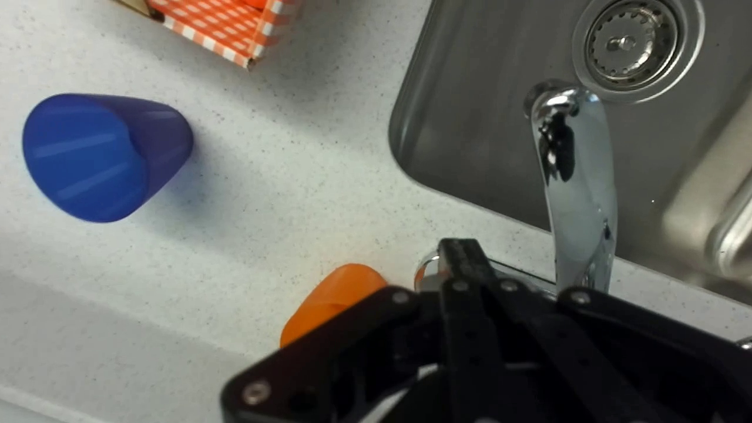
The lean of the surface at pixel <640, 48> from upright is 87°.
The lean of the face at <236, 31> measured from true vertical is 15°.
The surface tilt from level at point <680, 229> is 18°.
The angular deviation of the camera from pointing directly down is 21°.
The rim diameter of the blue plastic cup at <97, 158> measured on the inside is 71 mm.
